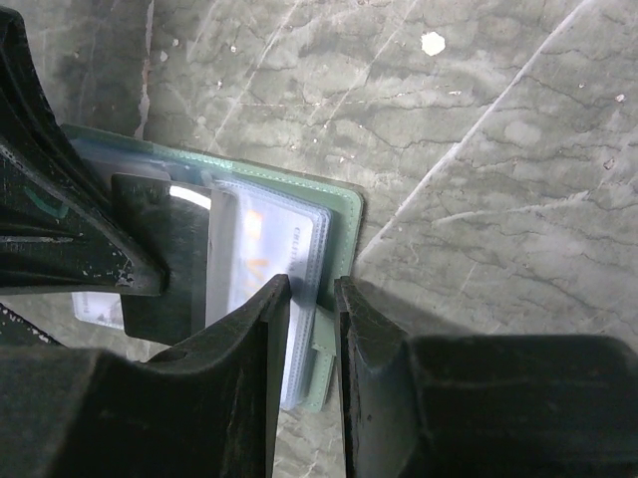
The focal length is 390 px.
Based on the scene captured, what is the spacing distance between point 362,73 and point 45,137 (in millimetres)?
129

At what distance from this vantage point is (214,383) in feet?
0.17

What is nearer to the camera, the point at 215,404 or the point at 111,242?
the point at 215,404

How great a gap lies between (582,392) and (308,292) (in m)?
0.13

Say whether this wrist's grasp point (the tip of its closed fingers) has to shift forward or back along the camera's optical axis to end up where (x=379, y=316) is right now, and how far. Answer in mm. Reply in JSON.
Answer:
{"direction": "back", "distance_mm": 50}

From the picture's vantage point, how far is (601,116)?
11.1cm

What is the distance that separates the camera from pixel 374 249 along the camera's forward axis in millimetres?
150

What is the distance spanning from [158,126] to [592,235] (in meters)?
0.17

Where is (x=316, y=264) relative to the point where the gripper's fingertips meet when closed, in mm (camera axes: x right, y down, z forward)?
(-1, -6, 1)

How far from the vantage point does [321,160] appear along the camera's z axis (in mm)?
149

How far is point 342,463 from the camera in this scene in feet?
0.61

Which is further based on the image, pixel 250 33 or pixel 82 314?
pixel 82 314

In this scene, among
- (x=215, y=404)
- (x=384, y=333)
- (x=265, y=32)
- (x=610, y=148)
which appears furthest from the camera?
(x=265, y=32)

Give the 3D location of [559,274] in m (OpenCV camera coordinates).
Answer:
(0.076, 0.012, 0.126)

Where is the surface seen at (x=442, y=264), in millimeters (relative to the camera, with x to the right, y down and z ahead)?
(42, 10, 141)

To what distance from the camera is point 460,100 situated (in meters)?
0.12

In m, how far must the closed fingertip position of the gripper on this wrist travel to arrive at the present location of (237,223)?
0.04

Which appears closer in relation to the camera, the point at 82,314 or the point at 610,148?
the point at 610,148

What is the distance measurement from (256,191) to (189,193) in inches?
1.09

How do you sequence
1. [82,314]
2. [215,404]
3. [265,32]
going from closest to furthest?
[215,404] < [265,32] < [82,314]

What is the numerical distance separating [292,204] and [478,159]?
67 mm

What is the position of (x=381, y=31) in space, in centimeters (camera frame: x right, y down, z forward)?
(1.8, -6.8, 12.8)

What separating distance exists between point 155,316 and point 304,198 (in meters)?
0.09

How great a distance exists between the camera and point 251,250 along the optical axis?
6.27 inches

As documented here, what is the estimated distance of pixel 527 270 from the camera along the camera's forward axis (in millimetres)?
130

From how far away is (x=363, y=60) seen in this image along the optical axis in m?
0.13

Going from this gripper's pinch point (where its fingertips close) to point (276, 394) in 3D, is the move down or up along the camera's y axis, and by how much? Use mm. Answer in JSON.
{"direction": "down", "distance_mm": 28}
